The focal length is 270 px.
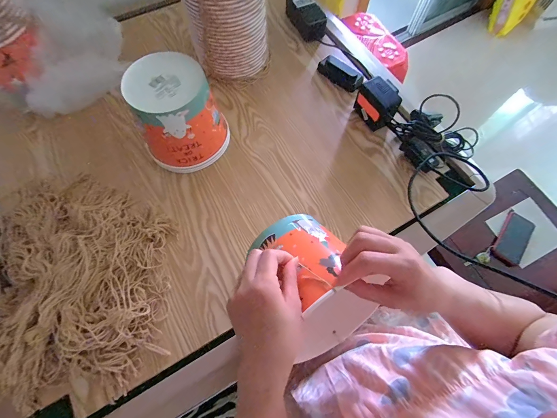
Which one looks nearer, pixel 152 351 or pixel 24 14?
pixel 152 351

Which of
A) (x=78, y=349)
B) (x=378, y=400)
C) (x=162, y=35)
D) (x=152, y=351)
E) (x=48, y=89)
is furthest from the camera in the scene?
(x=162, y=35)

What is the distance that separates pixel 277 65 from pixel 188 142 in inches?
12.83

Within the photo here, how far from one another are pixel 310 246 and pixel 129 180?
1.273 feet

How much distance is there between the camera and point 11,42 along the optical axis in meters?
0.495

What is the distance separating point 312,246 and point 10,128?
660mm

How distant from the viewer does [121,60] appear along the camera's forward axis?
2.049 ft

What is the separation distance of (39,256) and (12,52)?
1.290 ft

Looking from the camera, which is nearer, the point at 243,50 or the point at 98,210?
the point at 98,210

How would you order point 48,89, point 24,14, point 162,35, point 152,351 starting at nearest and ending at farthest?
point 152,351 → point 24,14 → point 48,89 → point 162,35

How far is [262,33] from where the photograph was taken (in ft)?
1.918

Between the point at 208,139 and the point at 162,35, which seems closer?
the point at 208,139

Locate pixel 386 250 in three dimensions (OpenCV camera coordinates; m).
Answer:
(0.106, 0.041, 0.266)

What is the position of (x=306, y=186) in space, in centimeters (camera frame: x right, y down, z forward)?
(5.5, -4.4, 53.1)

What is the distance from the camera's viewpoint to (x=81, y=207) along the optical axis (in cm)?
44.7

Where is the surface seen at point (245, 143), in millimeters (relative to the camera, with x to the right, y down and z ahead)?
(-70, -136, 566)

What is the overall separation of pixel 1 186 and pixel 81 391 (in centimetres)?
40.0

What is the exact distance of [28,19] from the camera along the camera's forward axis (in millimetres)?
496

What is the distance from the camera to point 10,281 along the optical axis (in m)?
0.434

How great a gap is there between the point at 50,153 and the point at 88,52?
0.239 meters

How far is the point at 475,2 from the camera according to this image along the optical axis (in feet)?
6.029

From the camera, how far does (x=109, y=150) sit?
21.67 inches

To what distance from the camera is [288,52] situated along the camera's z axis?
2.175ft
